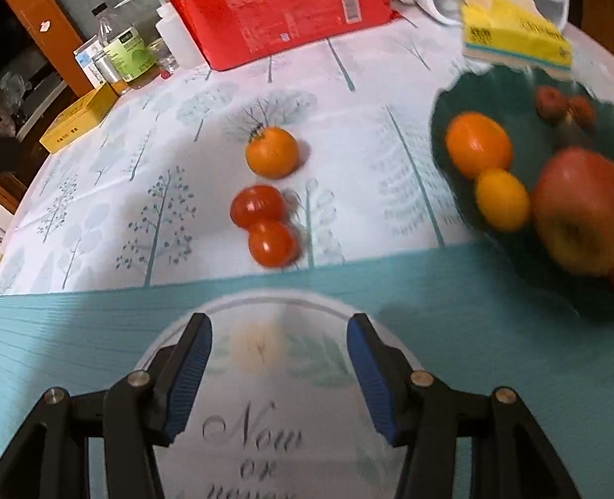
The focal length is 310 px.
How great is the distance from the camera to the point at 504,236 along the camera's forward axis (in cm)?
13.7

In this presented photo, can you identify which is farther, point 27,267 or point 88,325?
point 27,267

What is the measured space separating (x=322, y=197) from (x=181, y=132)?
204 millimetres

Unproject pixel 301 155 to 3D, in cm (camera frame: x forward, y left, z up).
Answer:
(23.3, 0.4, 7.4)

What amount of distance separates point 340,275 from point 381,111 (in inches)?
6.11

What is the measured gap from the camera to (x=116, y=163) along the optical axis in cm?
31.7

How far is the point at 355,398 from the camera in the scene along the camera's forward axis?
13.9 cm

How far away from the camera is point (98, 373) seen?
0.577ft

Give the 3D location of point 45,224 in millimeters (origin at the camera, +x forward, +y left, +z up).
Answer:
(309, 367, 33)

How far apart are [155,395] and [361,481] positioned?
111 mm

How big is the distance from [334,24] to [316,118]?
0.201 meters

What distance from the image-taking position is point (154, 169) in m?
0.281

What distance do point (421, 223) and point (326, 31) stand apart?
1.055ft

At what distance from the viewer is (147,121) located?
353mm

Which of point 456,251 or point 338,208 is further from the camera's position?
point 338,208

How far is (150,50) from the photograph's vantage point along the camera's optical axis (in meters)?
0.406

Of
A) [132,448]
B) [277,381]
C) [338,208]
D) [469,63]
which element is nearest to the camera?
[132,448]

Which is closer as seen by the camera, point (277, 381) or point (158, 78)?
point (277, 381)

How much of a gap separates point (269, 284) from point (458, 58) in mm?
314

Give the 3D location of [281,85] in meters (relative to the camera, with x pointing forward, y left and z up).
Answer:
(0.301, 0.025, 0.182)

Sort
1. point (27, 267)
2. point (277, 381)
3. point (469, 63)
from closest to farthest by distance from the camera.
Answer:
point (277, 381)
point (469, 63)
point (27, 267)

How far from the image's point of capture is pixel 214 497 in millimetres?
121

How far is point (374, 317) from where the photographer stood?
15.7cm
